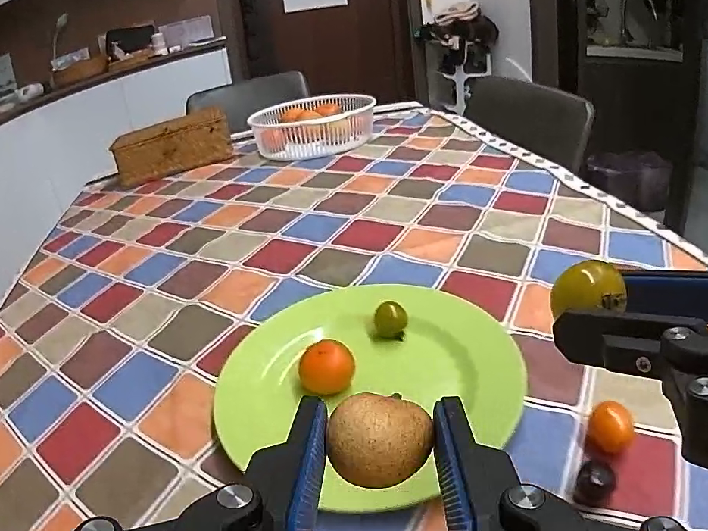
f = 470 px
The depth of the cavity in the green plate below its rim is 0.016 metres.
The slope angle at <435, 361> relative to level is 3°.
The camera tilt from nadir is 60°.
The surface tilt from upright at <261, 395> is 70°.
